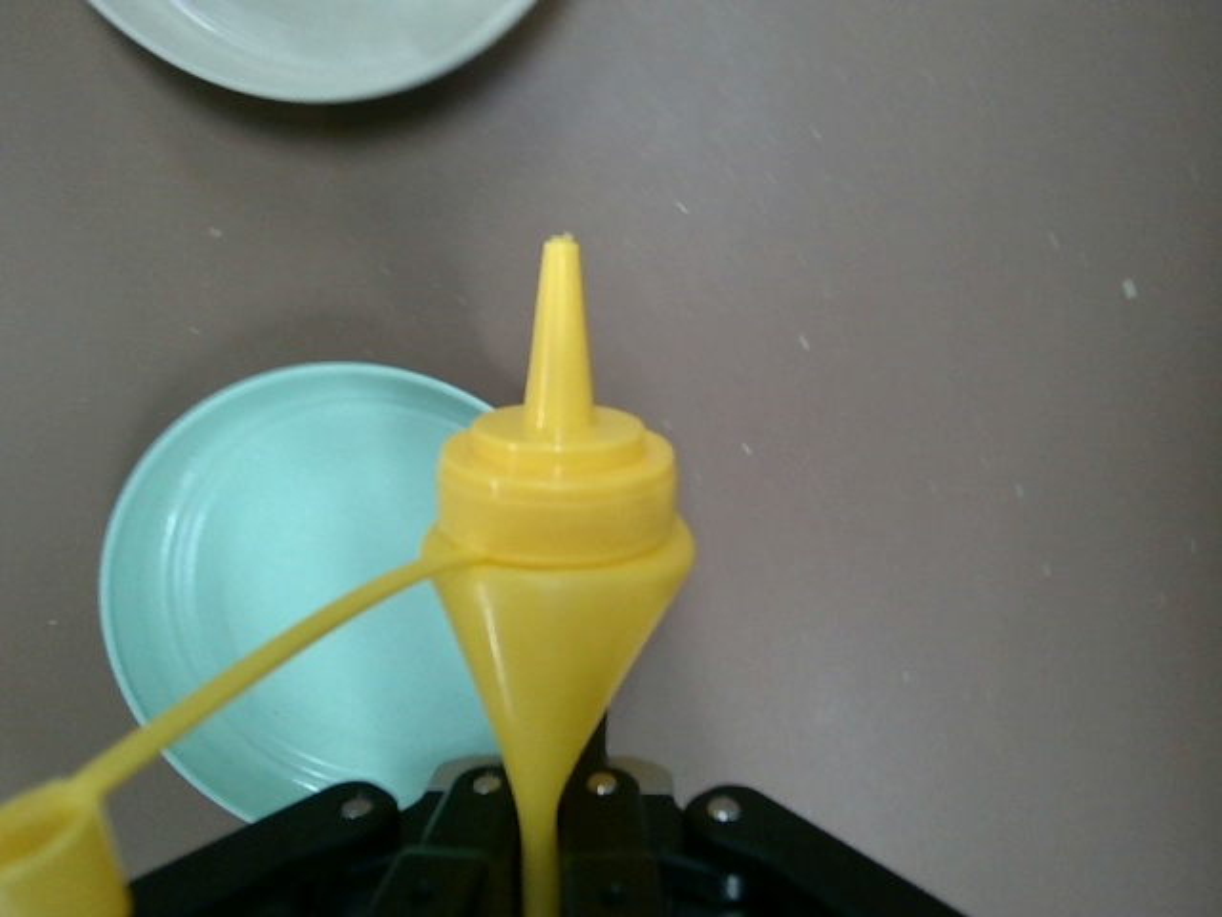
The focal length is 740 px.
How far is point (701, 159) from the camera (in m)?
0.274
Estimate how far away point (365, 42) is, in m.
0.256
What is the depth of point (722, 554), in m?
0.303
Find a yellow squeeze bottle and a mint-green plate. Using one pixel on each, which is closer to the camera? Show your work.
Yellow squeeze bottle: at (558, 482), depth: about 10.6 cm
Mint-green plate: at (287, 491), depth: about 29.0 cm
Depths: 10.6 < 29.0
Closer to the camera: yellow squeeze bottle
